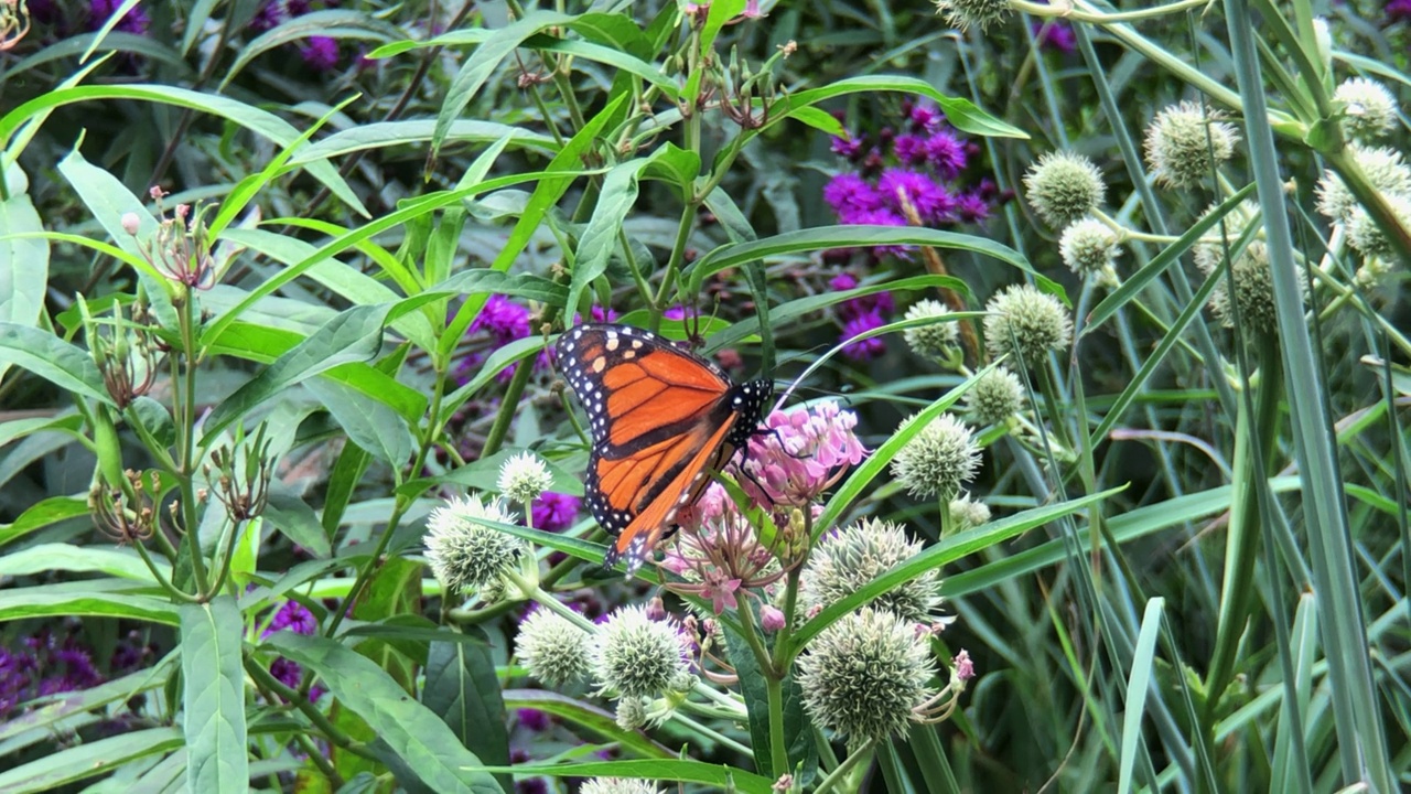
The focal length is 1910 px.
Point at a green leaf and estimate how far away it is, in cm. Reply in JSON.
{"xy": [943, 557], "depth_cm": 29.2}
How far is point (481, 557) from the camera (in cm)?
35.7
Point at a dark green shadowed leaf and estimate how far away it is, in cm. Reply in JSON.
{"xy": [389, 714], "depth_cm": 36.0}
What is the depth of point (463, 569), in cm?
35.9
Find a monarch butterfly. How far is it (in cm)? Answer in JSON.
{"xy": [650, 427], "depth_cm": 36.1}
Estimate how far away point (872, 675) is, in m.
0.320
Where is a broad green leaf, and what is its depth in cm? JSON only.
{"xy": [307, 362], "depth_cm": 34.4}
